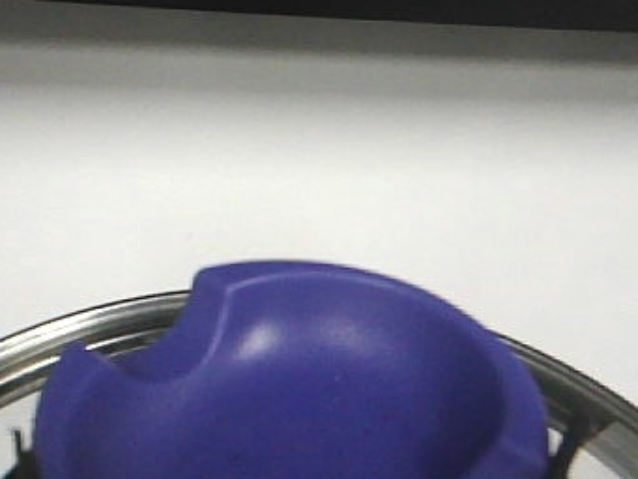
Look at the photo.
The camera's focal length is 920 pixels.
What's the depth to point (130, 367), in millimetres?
Point (130, 367) sits about 124 millimetres away.
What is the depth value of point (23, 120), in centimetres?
Approximately 38.9 centimetres.
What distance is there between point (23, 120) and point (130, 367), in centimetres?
It comes to 29.2 centimetres.
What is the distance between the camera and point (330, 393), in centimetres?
Around 12.5 centimetres.
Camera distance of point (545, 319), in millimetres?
Somewhere near 520 millimetres.
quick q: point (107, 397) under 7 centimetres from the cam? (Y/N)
N
